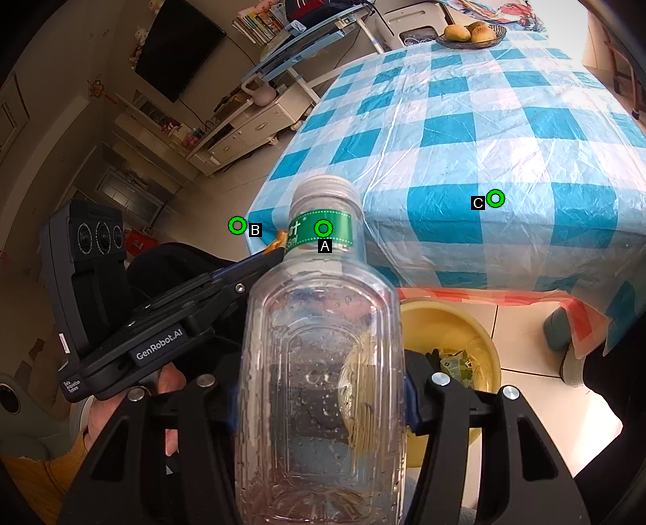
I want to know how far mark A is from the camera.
117 millimetres
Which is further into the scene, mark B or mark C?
mark B
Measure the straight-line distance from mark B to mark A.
1454 millimetres
